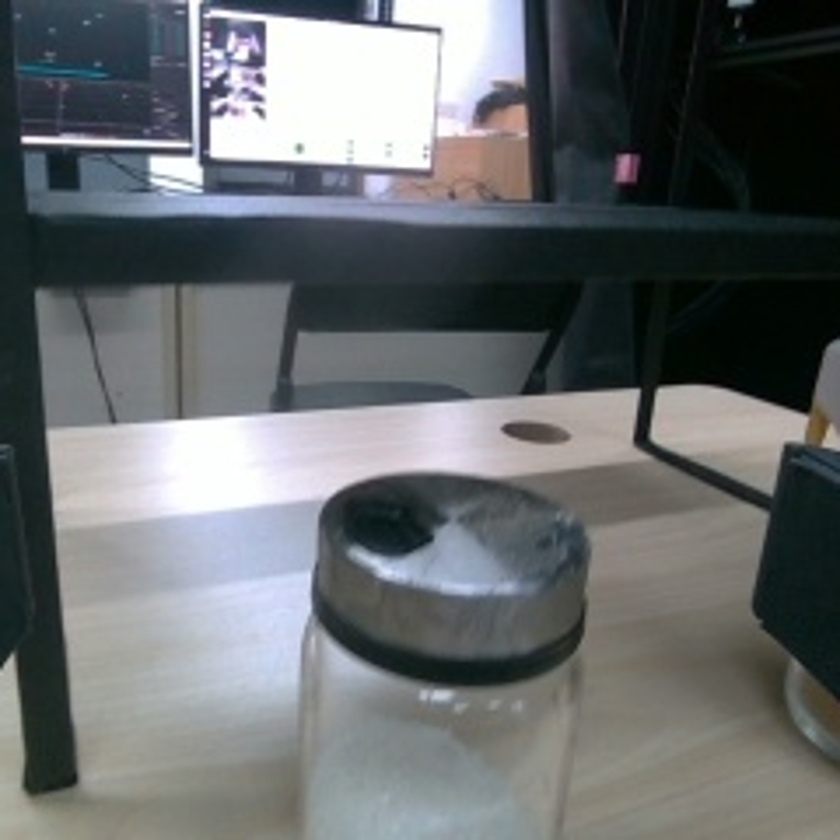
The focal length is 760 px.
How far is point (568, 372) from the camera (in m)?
1.705
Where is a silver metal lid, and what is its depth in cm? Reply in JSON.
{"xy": [453, 568], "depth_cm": 15.2}
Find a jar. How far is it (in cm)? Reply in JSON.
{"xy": [442, 677], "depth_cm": 15.1}
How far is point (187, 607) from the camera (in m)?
0.367
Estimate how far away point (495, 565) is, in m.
0.155
